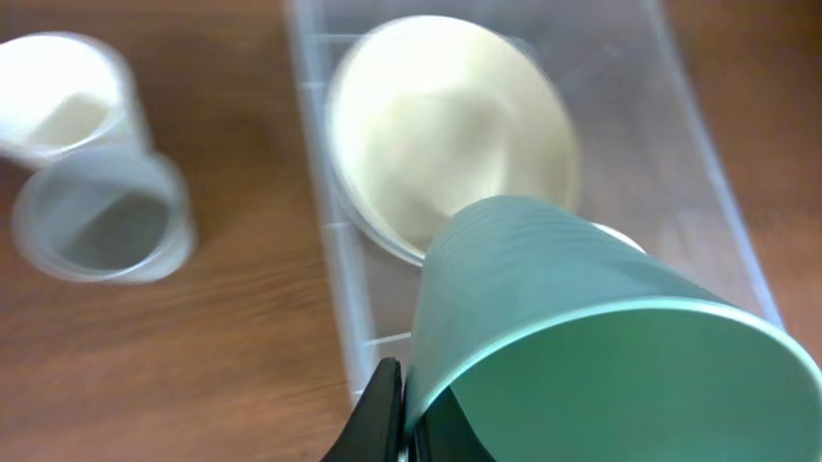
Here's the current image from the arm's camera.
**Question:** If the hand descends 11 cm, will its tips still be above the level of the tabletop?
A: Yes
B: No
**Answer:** A

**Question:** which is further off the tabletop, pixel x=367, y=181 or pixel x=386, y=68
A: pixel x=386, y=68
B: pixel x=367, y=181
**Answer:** A

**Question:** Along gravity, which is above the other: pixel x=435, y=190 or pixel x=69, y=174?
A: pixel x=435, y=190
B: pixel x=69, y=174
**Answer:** B

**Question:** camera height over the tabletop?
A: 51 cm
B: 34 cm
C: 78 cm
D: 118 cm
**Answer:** B

